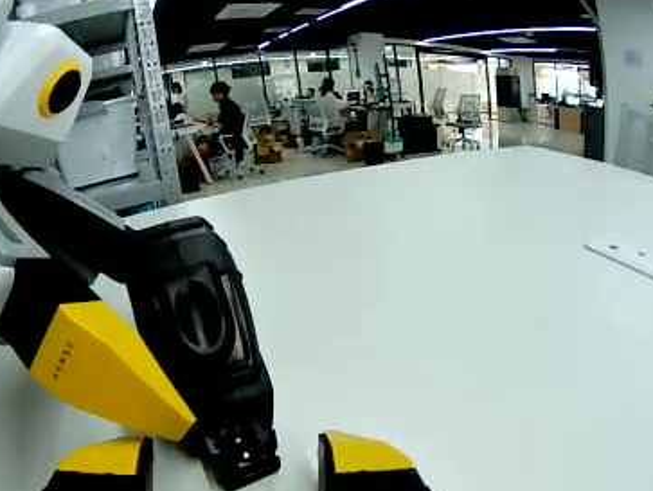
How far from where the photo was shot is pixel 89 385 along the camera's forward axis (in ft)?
0.27

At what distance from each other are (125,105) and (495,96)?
6206 mm

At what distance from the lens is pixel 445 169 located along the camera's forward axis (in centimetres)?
63.1

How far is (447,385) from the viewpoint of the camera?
0.17m

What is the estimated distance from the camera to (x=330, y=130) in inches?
198.82

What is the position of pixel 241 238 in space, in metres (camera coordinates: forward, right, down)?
(0.377, -0.085, -0.007)

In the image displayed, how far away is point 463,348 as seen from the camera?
196mm

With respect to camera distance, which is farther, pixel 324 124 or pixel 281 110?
pixel 281 110

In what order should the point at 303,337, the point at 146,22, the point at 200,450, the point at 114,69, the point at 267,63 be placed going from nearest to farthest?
the point at 200,450 → the point at 303,337 → the point at 146,22 → the point at 114,69 → the point at 267,63

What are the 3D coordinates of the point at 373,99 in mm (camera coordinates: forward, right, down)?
(5245, 753, -2094)

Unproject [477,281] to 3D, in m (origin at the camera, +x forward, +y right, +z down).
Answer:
(0.264, 0.112, 0.025)

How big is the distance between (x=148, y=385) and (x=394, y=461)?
0.07 metres

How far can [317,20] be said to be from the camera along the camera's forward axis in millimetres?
5175

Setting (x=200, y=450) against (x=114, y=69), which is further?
(x=114, y=69)

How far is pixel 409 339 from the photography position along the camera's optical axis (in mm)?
207

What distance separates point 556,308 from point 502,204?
0.785 ft

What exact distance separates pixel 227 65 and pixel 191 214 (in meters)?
5.61

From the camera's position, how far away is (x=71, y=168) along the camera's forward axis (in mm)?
941

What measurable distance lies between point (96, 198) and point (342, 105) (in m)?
4.66

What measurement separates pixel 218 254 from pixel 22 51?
11.5 cm

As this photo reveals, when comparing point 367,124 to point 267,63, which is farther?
point 267,63

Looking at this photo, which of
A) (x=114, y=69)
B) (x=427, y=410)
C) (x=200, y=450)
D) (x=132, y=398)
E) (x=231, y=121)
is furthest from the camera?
(x=231, y=121)

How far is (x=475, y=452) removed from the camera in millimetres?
131
